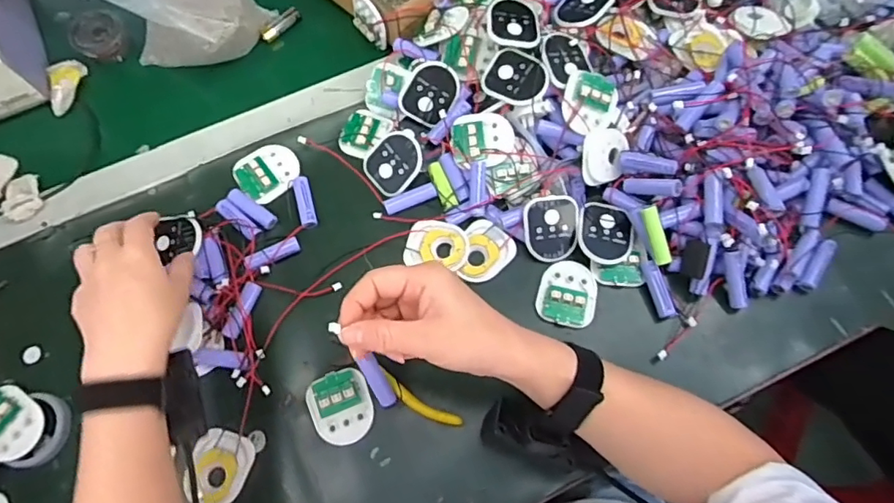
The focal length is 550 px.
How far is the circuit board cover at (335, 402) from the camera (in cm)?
45.4
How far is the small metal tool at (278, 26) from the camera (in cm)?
60.3
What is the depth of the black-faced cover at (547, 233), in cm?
49.6
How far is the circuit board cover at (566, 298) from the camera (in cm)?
48.3
